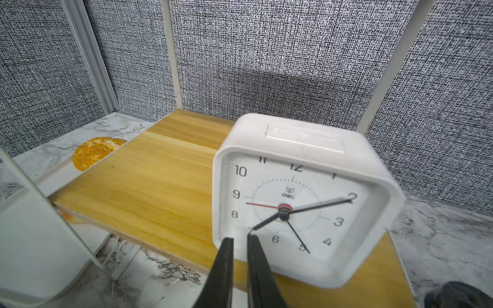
The physical width of the small white square clock comes out to 87 mm.
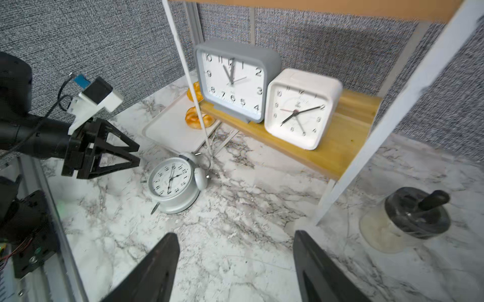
The physical width of the square white clock seen at (303, 93) comes out to 86 mm.
